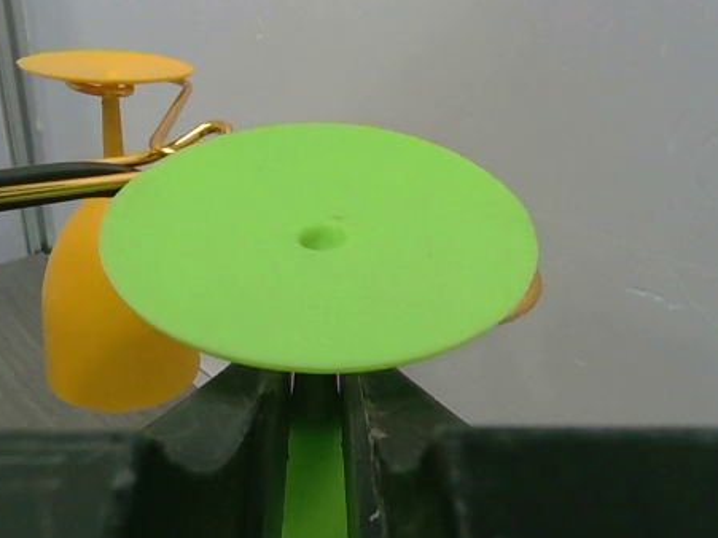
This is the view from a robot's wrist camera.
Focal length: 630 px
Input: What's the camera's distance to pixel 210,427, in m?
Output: 0.08 m.
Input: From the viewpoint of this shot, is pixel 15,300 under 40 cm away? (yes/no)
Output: No.
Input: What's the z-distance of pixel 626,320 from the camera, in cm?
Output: 28 cm.
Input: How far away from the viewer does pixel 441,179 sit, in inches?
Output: 5 in.
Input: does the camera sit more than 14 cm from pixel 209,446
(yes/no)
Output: No.
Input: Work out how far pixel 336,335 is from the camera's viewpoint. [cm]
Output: 9 cm.
